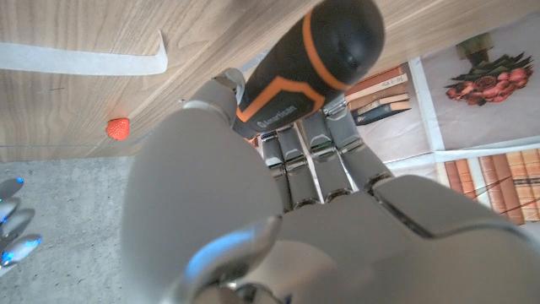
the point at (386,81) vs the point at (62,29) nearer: The point at (62,29).
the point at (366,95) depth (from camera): 16.7 in.
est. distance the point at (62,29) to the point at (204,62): 5.4 in.
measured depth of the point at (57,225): 25.4 in.
